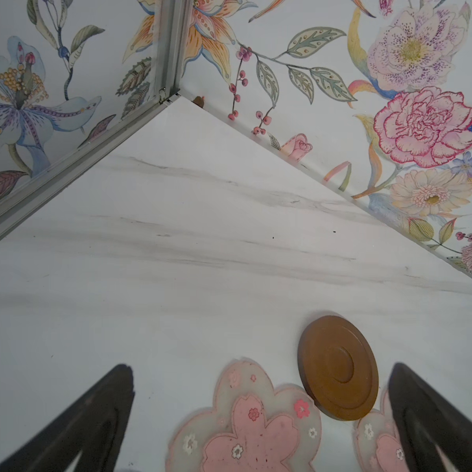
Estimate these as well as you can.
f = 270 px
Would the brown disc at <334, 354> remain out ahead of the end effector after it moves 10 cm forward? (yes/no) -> yes
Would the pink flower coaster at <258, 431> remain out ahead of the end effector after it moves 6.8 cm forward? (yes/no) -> yes
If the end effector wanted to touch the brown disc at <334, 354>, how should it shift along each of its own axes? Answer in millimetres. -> It's 94 mm to the right, 190 mm down and 167 mm forward in the gripper's frame.
